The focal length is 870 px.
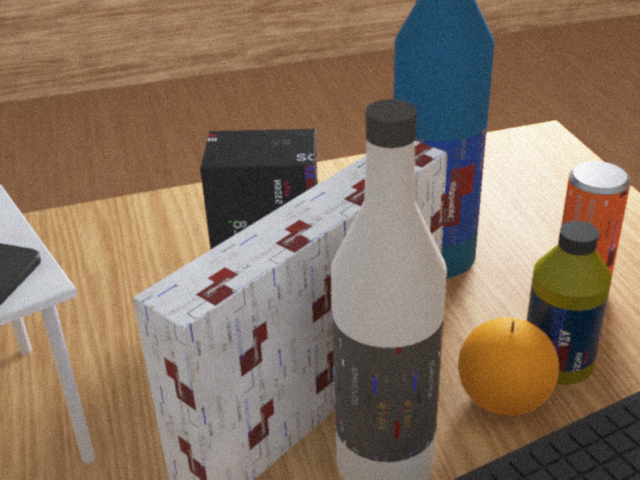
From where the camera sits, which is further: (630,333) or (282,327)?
(630,333)

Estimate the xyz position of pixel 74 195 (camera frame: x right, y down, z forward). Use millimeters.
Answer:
(-718, -130, 2545)

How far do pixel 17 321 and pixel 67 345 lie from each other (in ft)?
0.17

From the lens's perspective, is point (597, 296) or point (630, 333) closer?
point (597, 296)

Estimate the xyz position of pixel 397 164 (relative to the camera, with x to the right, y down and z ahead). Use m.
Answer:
(0.046, -0.045, 0.513)

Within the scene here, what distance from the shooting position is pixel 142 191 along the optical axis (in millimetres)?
2552

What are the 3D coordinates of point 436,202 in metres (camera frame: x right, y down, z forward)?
(0.097, -0.031, 0.728)

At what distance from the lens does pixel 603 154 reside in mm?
2645

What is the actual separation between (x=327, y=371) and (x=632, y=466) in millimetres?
240

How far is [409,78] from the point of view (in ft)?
2.50

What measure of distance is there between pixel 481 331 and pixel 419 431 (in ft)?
0.39

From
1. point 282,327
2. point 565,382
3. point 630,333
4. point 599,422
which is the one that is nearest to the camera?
point 282,327

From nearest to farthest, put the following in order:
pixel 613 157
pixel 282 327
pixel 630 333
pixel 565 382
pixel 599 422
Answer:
pixel 282 327 < pixel 599 422 < pixel 565 382 < pixel 630 333 < pixel 613 157

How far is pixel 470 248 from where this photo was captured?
34.03 inches

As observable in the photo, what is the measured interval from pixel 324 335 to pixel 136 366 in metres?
0.20

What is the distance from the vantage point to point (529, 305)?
73.3 centimetres

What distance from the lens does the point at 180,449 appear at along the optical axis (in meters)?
0.63

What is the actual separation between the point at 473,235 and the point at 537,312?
158 millimetres

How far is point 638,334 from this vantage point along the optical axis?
31.13 inches

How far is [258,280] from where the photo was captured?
0.58m

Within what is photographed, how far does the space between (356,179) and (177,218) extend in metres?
0.35

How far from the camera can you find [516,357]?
0.67 m
